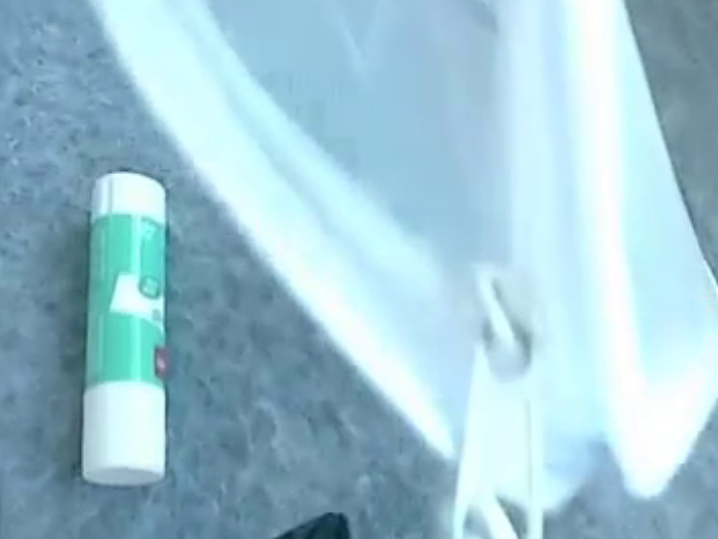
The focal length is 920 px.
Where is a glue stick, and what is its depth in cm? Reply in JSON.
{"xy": [125, 407], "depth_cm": 22.9}
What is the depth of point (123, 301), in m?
0.238
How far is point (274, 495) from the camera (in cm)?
24.3
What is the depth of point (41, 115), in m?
0.272
